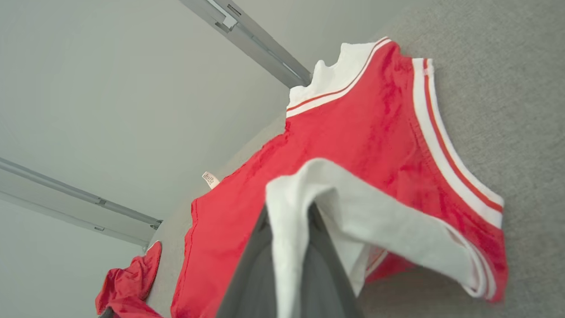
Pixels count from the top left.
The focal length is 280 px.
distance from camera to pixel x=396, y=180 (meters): 0.22
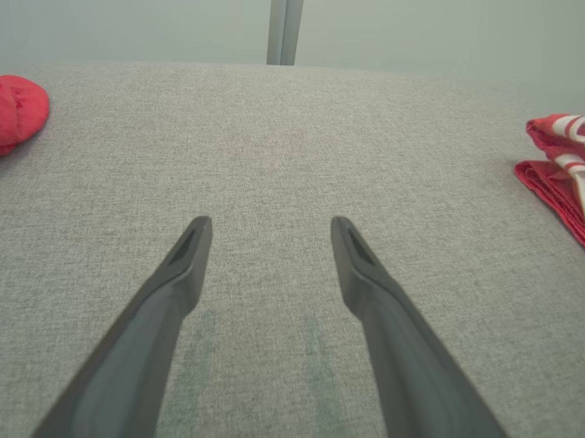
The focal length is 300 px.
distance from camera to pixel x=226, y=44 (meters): 0.62
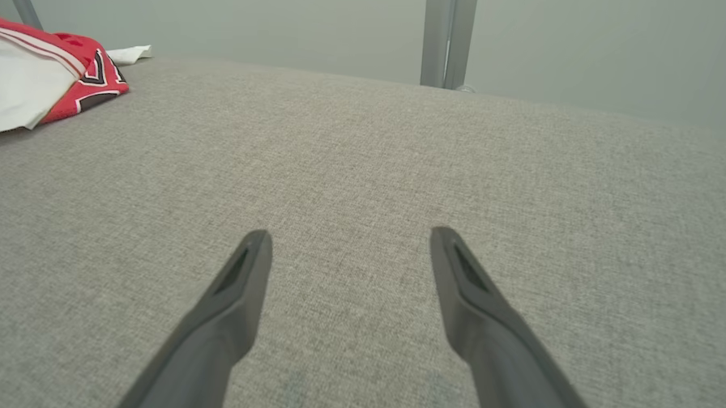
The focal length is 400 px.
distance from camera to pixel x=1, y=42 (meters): 0.29
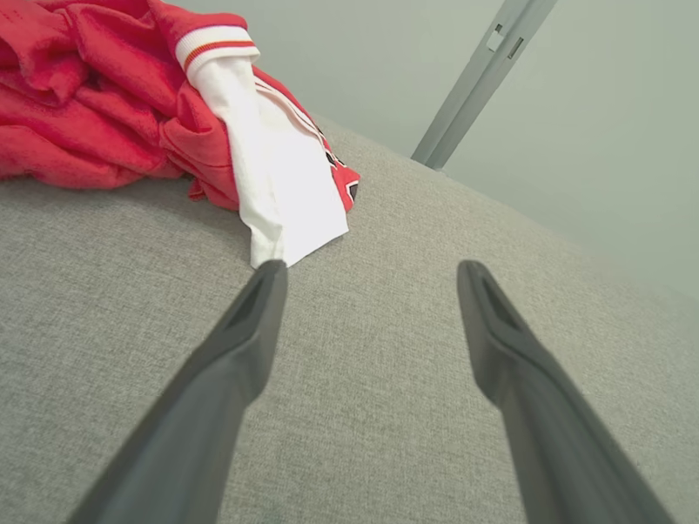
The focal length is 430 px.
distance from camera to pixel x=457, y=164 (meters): 0.81
